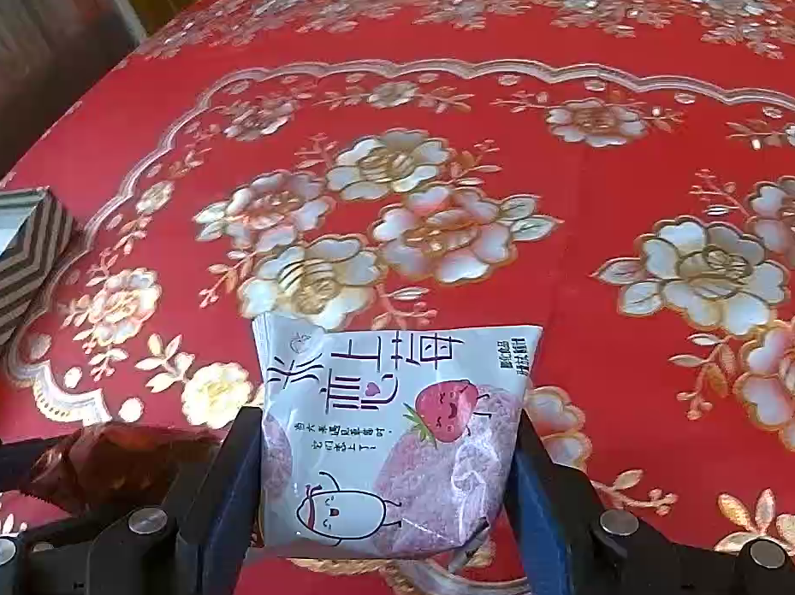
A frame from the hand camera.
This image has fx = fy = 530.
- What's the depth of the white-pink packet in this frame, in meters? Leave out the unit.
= 0.11
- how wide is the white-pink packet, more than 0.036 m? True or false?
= true
